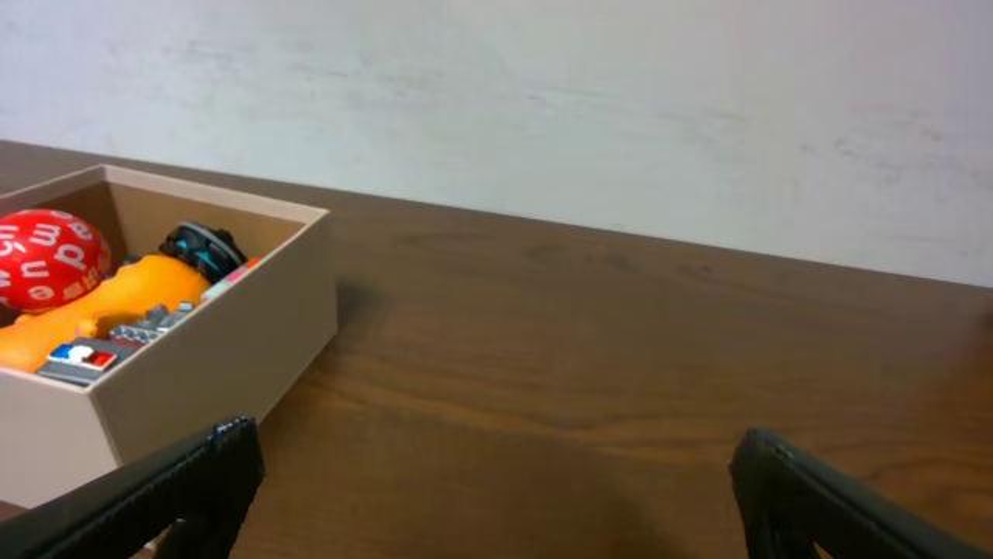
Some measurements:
Prompt: my fingertips and the box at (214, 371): how far apart? Use centimeters. Leave out the unit.
Response: 21.1

Prompt: gripper has to go left to reach the red ball? Return a boolean.
Response: True

Prompt: How far forward until the jaws are level with the red ball? Use centimeters. Leave out the unit.
Response: 19.3

